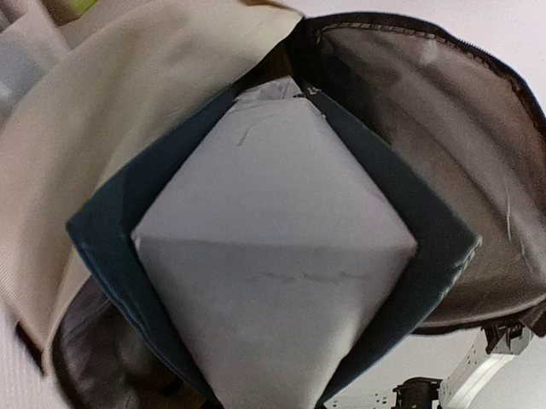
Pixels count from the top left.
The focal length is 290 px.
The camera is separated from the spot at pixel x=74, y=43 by 12.2 cm.
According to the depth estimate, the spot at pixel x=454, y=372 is 36.4 cm from the camera.
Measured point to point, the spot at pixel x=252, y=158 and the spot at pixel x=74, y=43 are 14.2 cm apart.
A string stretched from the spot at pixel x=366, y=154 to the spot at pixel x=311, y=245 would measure 2.8 cm.
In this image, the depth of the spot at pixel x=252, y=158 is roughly 6.6 cm.
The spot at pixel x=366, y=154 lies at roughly 6.4 cm from the camera.
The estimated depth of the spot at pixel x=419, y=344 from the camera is 62.9 cm.
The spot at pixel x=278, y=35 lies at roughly 11.3 cm from the camera.
